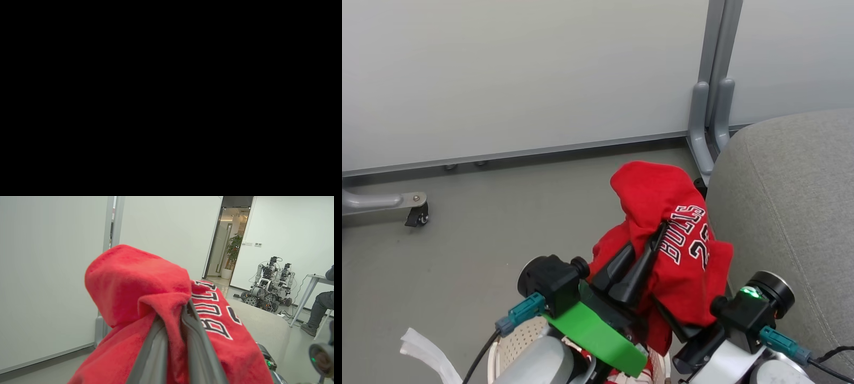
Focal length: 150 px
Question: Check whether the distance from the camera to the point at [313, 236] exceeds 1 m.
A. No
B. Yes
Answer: B

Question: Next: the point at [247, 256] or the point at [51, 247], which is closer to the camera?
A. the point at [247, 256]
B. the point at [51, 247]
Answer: B

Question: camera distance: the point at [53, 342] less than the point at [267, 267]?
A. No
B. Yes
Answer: B

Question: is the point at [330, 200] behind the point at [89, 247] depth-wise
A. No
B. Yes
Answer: B

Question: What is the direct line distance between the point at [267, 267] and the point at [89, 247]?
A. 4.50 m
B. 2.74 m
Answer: B

